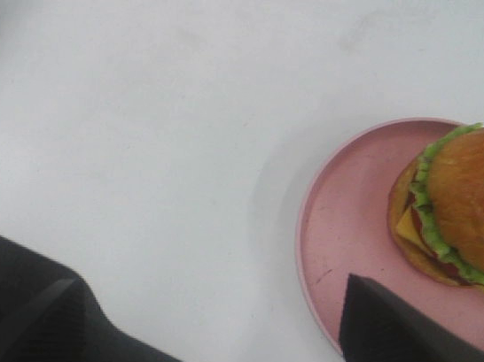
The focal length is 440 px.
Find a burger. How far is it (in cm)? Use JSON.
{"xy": [442, 196], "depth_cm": 28.7}
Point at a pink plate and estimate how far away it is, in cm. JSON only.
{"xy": [342, 234], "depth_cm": 35.1}
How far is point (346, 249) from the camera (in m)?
0.35
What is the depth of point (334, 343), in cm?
30.9
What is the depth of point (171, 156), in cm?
37.2
